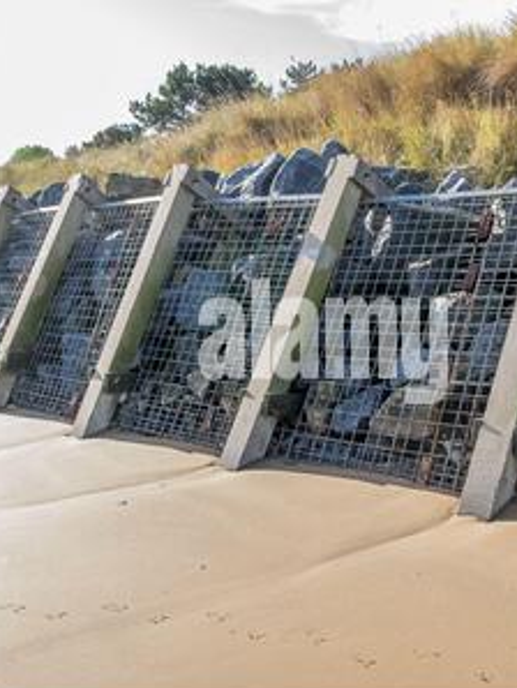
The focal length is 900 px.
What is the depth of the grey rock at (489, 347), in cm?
479.7
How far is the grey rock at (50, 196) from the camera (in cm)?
961.7
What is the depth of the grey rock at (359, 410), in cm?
507.0
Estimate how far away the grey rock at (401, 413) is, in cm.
479.5
